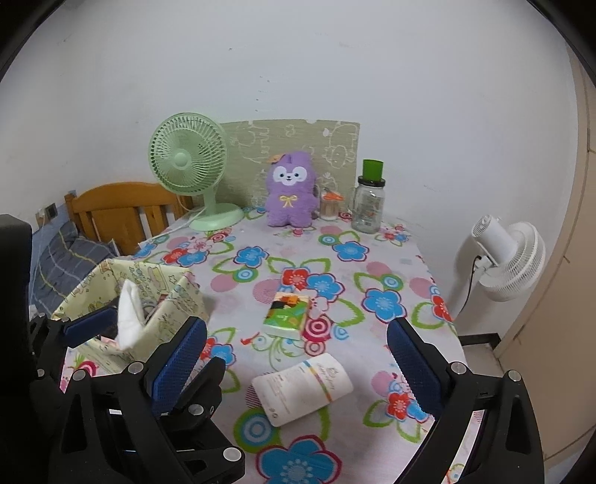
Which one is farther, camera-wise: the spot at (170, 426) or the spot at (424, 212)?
The spot at (424, 212)
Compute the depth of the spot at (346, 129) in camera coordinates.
0.574 metres
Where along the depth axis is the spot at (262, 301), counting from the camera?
0.374 metres
